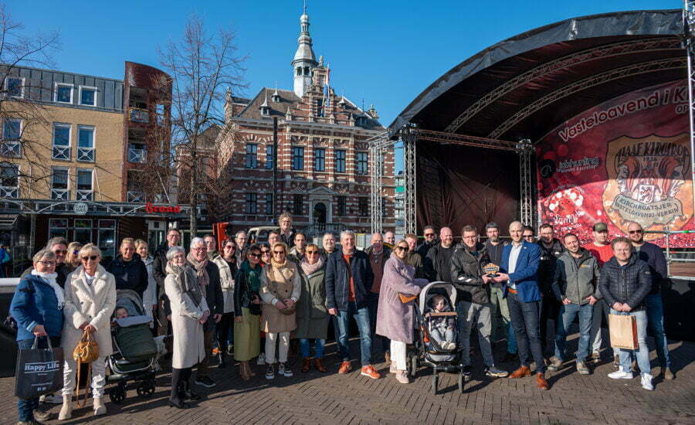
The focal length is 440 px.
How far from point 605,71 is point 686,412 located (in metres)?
10.0

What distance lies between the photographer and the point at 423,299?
5.38 meters

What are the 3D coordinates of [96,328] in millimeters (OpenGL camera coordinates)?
(-2591, -1202, -4535)

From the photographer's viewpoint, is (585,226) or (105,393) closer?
(105,393)

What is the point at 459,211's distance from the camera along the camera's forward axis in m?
14.6

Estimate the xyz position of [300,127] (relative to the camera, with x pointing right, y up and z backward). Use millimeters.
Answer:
(-3364, 6044, -31062)

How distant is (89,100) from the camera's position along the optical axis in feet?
80.8

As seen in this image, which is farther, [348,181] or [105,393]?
[348,181]

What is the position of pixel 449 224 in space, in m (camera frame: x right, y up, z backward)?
(3.33, -0.39, -14.28)

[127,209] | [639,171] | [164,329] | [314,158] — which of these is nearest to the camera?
[164,329]

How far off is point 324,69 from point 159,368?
2962 centimetres

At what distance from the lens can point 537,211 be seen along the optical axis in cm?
1527

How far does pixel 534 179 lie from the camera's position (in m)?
15.4

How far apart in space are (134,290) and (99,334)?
3.24ft

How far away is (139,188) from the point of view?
77.3 feet

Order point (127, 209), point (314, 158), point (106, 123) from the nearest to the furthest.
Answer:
point (127, 209) < point (106, 123) < point (314, 158)

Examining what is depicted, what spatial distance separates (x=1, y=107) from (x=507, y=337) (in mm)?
14876

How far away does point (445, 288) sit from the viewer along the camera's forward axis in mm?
5879

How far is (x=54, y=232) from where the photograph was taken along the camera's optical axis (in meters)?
20.5

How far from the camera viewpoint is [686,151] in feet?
37.6

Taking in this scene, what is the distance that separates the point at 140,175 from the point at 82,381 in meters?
19.1

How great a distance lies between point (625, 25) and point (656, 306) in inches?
229

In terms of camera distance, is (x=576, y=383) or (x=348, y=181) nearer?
(x=576, y=383)
